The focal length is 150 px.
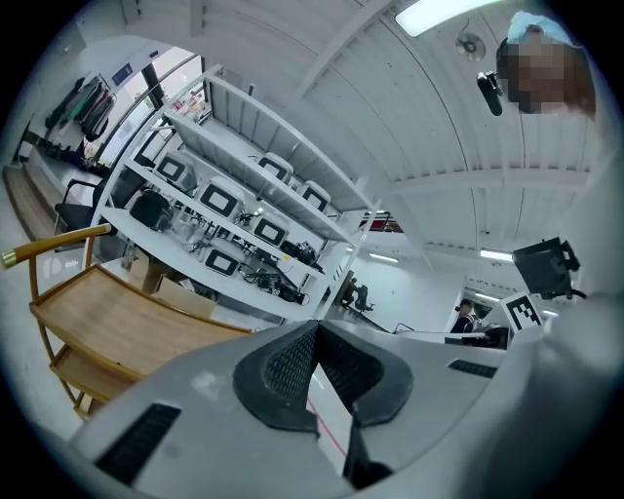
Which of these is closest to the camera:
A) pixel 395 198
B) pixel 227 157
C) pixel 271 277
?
pixel 227 157

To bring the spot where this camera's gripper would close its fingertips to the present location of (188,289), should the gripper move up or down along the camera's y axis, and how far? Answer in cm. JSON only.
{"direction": "down", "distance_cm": 21.9}

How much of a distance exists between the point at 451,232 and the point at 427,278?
6.344 ft

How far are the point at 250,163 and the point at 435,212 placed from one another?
2925 mm

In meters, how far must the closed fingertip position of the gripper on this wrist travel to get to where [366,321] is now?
5.21

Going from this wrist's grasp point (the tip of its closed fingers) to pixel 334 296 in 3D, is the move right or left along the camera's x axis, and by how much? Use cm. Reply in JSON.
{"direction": "right", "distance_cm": 16.9}

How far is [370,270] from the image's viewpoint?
5.32m

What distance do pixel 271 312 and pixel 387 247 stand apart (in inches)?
179.83

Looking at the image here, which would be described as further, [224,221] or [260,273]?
[260,273]

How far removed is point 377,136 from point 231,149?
1.80 m

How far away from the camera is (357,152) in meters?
1.82

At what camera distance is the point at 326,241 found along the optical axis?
1893 mm

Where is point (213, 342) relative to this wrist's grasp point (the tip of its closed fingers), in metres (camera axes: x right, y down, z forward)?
(-0.330, 0.241, 0.255)

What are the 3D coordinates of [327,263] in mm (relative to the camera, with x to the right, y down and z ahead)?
(140, 170, 1755)

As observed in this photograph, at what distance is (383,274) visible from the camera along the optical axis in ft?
15.94

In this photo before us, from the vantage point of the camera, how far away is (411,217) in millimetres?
2666

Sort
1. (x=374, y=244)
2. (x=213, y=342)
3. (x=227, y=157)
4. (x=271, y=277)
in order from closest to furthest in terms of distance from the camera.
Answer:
(x=213, y=342), (x=227, y=157), (x=271, y=277), (x=374, y=244)

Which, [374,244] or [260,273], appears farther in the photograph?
[374,244]

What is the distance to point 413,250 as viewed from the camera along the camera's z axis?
13.268ft

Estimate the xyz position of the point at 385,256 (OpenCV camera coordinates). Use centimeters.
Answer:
(251.5, 26.5, 501.0)

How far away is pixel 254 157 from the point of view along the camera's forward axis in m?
1.04

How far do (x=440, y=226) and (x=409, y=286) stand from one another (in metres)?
2.29

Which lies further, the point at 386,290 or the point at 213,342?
the point at 386,290

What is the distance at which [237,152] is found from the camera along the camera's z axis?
78.6 centimetres

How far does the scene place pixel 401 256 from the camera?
183.65 inches

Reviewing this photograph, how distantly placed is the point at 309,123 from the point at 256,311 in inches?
98.28

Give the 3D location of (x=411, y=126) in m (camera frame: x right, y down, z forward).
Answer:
(1.095, -1.404, 1.206)
